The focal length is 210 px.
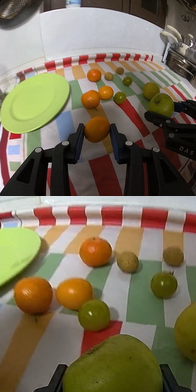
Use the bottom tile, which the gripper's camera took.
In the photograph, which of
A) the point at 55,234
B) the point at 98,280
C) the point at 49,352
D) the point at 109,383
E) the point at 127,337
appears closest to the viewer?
the point at 109,383

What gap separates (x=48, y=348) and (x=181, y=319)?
116 mm

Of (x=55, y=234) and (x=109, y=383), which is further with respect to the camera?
(x=55, y=234)

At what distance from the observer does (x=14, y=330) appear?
0.657 ft

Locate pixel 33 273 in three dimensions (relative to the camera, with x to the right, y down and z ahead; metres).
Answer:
(-0.087, -0.028, 0.275)

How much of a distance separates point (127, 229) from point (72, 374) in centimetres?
31.0

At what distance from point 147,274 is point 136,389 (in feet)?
0.63

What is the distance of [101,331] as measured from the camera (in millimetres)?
192

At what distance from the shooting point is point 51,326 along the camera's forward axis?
201mm

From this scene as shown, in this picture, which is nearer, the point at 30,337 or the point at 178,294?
the point at 30,337

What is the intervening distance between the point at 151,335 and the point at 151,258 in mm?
131

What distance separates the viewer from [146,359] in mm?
86

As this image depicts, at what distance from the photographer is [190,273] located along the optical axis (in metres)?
0.25

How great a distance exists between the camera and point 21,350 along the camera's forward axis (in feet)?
0.59

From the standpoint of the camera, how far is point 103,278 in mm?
254

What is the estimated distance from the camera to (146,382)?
79mm

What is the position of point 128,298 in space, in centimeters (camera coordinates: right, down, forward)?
(3.2, 0.4, 22.4)

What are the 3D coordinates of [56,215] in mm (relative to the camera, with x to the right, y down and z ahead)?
(-80, -153, 388)

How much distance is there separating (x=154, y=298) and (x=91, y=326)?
7.9 centimetres

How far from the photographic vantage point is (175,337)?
0.16 m

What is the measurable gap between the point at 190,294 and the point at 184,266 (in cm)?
5.6

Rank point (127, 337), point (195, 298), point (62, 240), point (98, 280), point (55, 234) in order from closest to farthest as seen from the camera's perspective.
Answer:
1. point (127, 337)
2. point (195, 298)
3. point (98, 280)
4. point (62, 240)
5. point (55, 234)
